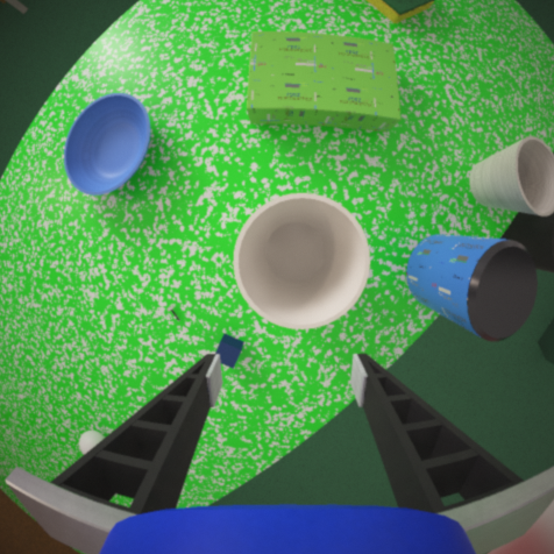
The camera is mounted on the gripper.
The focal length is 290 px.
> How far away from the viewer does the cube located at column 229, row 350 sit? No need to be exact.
Approx. 26 cm
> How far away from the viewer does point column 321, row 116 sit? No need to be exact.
Approx. 22 cm
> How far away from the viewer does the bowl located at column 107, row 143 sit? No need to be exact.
Approx. 24 cm
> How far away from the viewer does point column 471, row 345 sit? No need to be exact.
Approx. 123 cm
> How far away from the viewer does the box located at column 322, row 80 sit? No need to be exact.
Approx. 20 cm
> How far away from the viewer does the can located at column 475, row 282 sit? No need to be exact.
Approx. 16 cm
